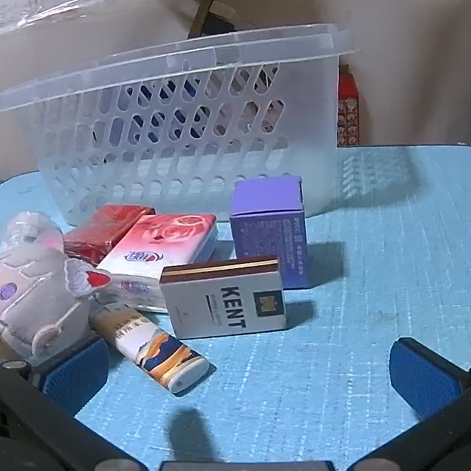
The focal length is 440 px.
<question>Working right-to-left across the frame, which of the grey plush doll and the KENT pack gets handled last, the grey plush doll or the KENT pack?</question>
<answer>the grey plush doll</answer>
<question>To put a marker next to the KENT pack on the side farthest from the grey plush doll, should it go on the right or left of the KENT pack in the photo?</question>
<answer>right</answer>
